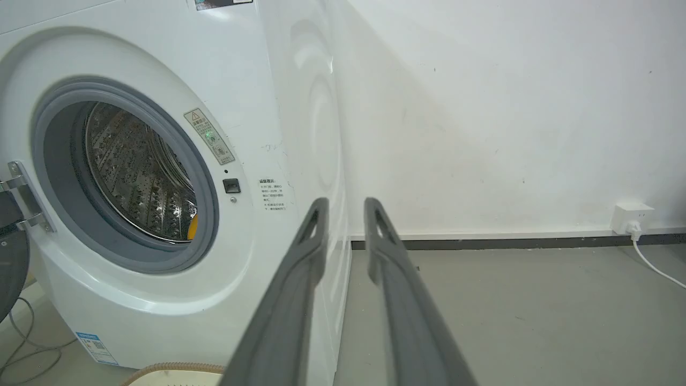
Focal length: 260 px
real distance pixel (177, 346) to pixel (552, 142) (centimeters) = 109.5
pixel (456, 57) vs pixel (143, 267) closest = pixel (143, 267)
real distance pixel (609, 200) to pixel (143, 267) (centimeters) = 126.8
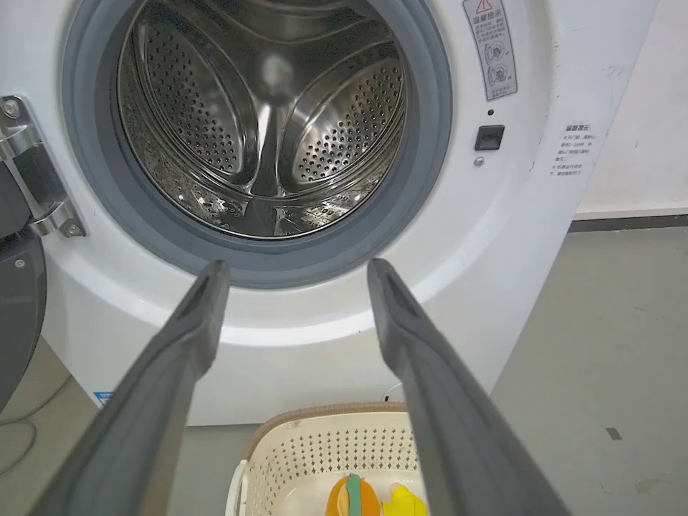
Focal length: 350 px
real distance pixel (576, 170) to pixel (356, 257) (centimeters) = 22.0
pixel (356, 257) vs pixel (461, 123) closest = pixel (461, 123)
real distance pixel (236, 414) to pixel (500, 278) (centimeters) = 43.3
